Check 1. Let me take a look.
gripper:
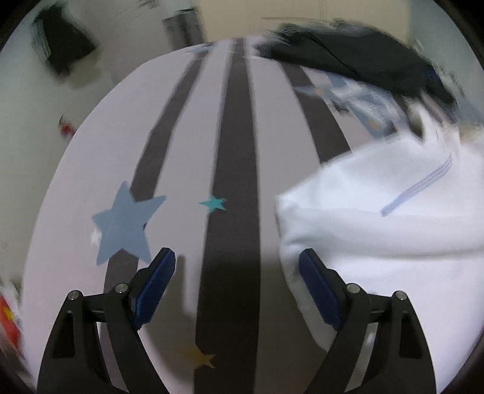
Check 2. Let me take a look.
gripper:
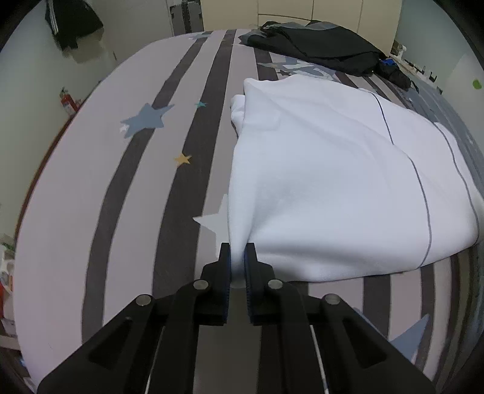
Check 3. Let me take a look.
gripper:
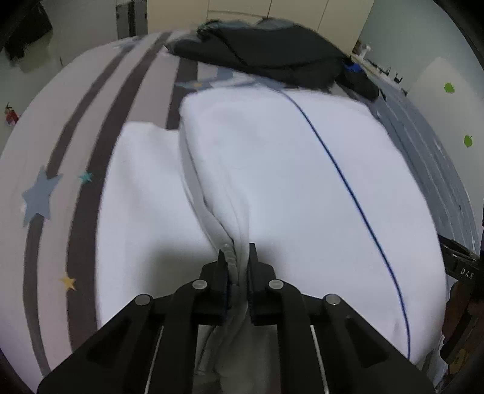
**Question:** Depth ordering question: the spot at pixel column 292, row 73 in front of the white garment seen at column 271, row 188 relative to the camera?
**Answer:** No.

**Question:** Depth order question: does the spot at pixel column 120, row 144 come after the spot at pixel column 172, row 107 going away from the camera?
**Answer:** No.

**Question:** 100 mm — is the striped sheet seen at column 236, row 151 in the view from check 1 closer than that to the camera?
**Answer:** No.

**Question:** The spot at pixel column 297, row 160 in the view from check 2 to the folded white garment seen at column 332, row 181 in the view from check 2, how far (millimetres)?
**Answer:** 40

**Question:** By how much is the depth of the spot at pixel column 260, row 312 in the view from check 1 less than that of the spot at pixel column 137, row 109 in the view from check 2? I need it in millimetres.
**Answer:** 178

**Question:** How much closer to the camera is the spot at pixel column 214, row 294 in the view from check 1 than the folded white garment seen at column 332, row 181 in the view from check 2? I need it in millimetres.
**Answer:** 36

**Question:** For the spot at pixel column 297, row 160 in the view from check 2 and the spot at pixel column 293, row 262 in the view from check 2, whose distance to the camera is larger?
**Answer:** spot at pixel column 297, row 160 in the view from check 2

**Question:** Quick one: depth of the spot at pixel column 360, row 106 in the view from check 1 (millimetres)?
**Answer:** 221

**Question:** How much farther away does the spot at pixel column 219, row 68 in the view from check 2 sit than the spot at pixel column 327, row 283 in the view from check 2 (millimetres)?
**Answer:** 202

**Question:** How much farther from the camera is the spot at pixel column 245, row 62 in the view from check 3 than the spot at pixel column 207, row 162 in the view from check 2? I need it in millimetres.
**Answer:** 90

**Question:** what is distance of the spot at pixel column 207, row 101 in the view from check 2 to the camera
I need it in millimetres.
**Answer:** 280

